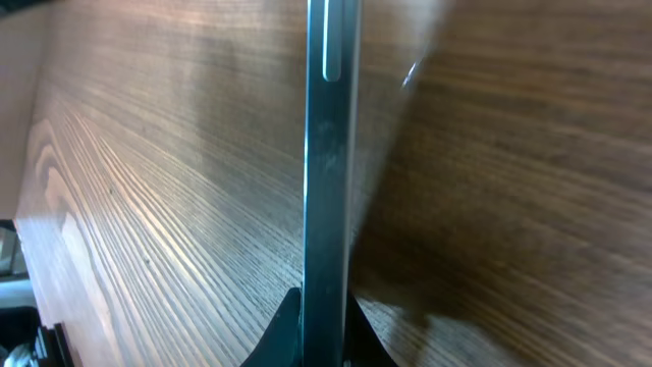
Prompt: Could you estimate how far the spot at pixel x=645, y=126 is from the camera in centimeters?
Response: Depth: 7.9 cm.

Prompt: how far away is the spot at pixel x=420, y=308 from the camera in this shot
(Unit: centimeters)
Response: About 11.1 cm from the camera.

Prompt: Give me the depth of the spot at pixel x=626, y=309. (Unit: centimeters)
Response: Depth: 7.9 cm.

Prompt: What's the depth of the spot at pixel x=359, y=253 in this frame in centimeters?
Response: Around 12.9 cm.

